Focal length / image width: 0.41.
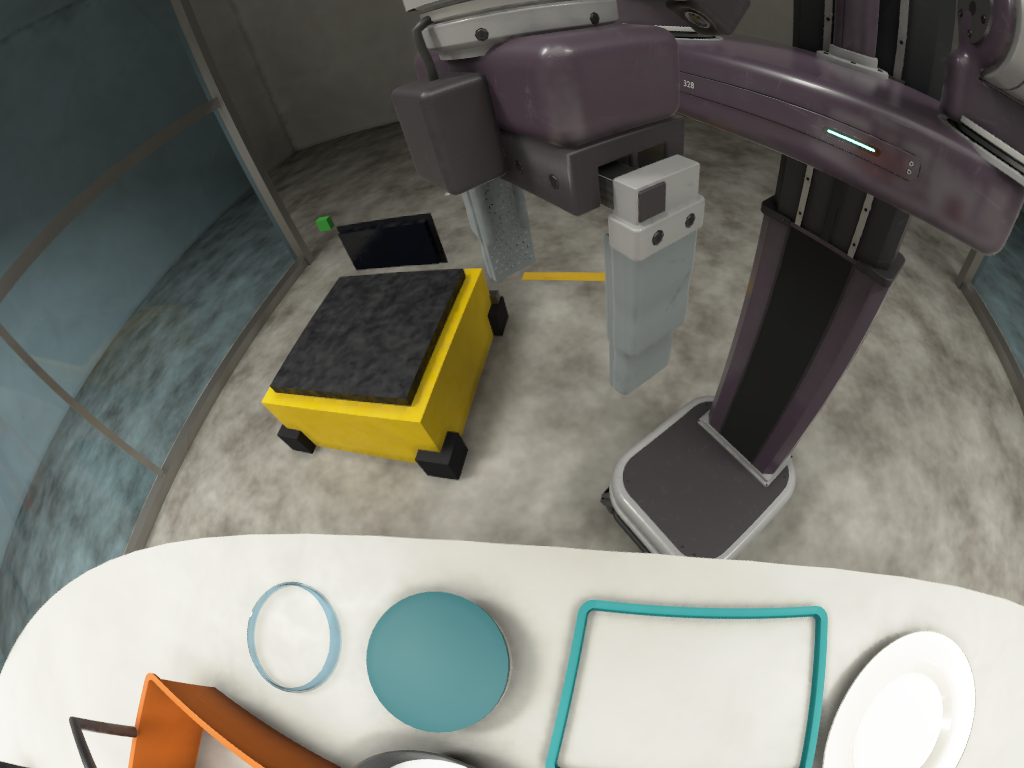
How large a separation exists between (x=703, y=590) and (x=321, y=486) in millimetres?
1481

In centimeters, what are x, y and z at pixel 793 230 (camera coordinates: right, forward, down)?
(43.8, 51.4, -23.9)

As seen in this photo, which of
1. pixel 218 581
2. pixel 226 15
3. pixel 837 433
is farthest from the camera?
pixel 226 15

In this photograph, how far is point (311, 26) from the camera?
11.513ft

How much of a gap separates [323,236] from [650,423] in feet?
8.715

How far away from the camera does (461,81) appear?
9.5 centimetres

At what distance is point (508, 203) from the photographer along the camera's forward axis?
202 mm

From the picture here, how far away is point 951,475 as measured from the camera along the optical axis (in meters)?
0.914

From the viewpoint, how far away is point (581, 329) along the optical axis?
66.25 inches

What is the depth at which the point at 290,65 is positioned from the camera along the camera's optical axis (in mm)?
3980

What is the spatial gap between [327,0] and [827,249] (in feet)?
19.599

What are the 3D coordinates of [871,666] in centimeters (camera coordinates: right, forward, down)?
(28.2, 18.4, 22.2)

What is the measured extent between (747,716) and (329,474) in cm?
154.6

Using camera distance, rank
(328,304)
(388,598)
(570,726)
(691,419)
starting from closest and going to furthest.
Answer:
1. (570,726)
2. (388,598)
3. (691,419)
4. (328,304)

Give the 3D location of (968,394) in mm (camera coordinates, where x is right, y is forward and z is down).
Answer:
(2057, 1055, 47)

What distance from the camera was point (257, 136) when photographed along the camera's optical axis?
172.85 inches

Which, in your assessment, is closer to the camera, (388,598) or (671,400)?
(388,598)

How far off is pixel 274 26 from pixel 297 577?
21.662ft

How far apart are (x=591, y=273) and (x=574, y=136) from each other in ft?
6.194

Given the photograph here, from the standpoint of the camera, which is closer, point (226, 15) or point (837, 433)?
point (837, 433)

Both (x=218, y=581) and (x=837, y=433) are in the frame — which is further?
(x=837, y=433)

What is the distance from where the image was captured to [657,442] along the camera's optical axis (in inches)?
41.30

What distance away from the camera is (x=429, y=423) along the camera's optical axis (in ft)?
4.022
